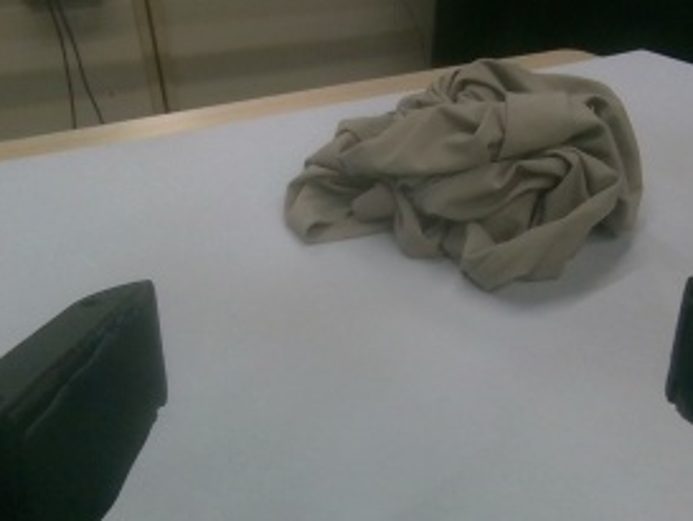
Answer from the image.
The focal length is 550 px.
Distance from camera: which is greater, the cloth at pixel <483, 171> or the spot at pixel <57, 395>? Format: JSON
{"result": "cloth at pixel <483, 171>"}

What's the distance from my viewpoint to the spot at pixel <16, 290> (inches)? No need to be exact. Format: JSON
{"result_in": 11}

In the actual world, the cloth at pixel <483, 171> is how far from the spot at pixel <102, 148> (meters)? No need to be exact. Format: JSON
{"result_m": 0.28}

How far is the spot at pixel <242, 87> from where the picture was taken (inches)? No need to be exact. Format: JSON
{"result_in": 64}

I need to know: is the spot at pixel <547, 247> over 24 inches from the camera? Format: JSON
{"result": false}

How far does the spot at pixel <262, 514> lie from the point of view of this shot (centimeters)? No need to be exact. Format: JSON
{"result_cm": 18}

